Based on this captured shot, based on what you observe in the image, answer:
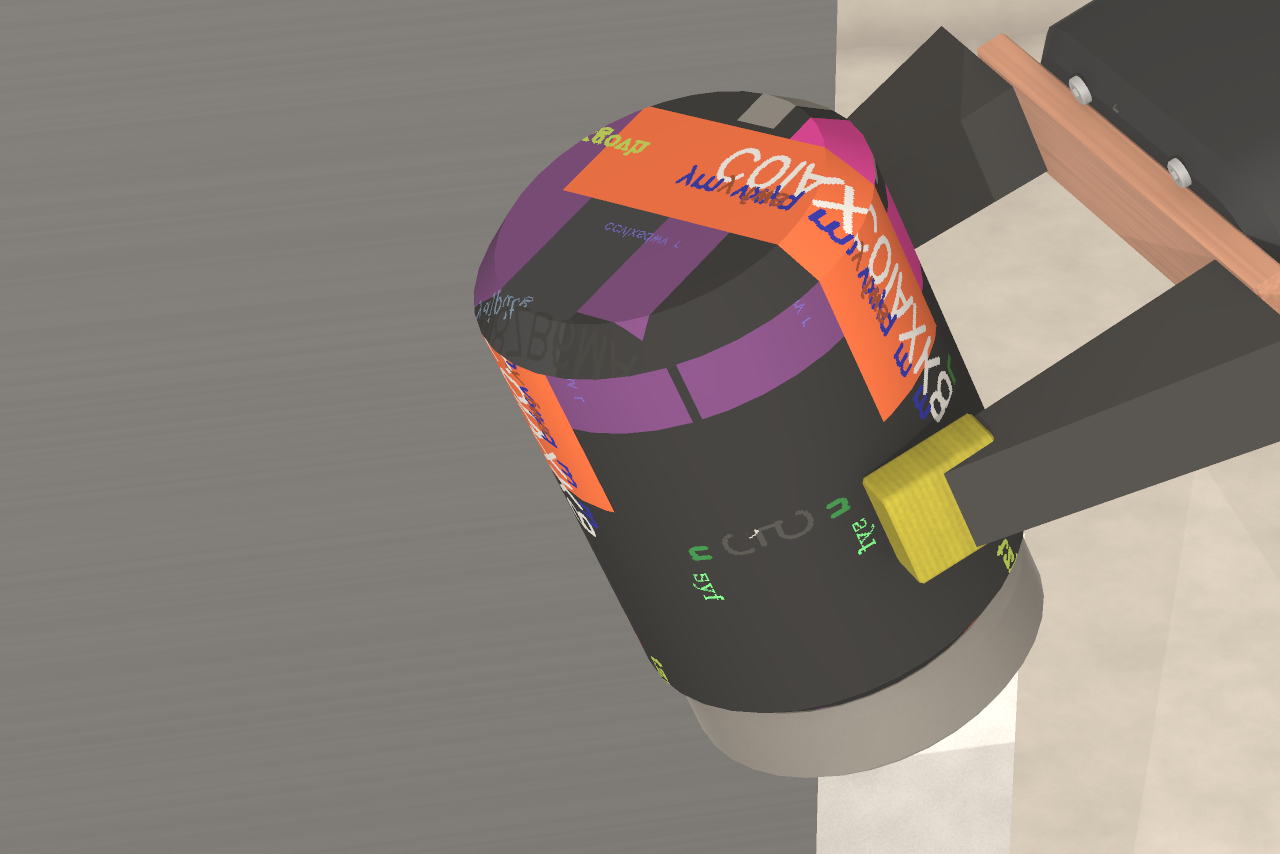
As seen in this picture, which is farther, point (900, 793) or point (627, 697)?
point (900, 793)

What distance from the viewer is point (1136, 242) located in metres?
0.836

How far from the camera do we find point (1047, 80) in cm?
84.8

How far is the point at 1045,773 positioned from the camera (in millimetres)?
2855

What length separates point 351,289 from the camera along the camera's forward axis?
138.6 centimetres

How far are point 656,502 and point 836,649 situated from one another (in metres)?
0.040

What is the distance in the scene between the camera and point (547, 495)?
4.705ft

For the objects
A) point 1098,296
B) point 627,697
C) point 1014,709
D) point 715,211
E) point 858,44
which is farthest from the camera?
point 858,44

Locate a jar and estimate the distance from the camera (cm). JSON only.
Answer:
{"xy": [751, 425], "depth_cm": 77.8}

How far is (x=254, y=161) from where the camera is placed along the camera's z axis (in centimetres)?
136.0

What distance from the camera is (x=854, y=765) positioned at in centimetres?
82.4

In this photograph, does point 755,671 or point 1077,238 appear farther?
point 1077,238

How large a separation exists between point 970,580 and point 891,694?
0.023 metres

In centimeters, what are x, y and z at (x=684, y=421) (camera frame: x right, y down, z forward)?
(0.7, -0.1, 77.6)

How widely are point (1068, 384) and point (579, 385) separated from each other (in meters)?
0.077

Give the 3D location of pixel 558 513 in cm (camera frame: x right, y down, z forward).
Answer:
(-2.3, 2.5, 143.8)

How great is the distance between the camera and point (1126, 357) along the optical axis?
0.787m

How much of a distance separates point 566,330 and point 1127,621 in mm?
2240
